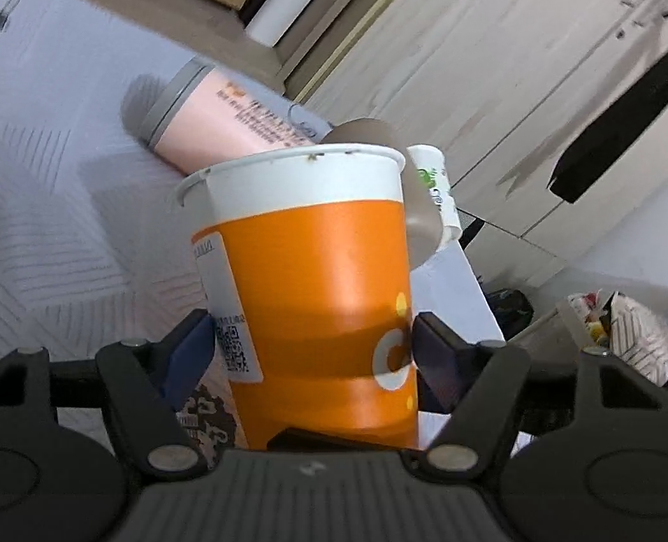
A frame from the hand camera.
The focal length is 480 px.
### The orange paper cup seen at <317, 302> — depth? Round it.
13 centimetres.

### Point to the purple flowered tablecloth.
Not visible.

